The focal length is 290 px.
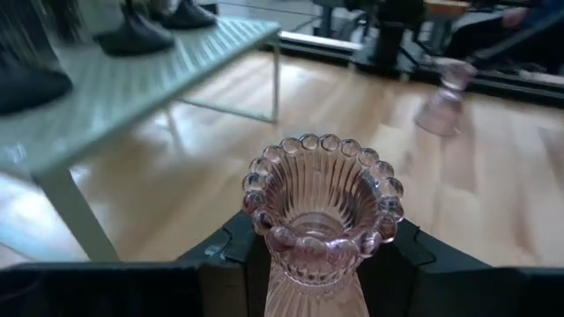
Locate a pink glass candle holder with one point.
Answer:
(322, 207)

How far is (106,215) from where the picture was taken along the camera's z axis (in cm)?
30.7

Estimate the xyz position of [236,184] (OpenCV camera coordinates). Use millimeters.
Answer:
(-59, 29, 356)

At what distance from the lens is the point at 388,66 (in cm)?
60.3

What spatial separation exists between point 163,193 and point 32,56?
17.5 centimetres

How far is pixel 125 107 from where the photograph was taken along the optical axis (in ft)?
0.69

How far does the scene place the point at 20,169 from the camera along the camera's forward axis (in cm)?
15.0

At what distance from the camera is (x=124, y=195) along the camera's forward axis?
33.1cm

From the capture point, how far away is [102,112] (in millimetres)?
204

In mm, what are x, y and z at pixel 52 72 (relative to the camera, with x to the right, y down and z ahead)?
(-190, -73, 231)

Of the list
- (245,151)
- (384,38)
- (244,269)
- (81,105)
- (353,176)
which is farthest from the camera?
(384,38)

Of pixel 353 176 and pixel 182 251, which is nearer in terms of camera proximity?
pixel 353 176

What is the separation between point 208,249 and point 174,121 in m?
0.45

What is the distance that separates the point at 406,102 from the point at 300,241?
0.57 metres

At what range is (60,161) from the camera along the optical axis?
159mm

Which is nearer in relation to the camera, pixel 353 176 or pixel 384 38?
pixel 353 176

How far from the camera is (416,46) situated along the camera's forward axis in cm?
63.3

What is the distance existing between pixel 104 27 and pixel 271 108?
0.929 feet
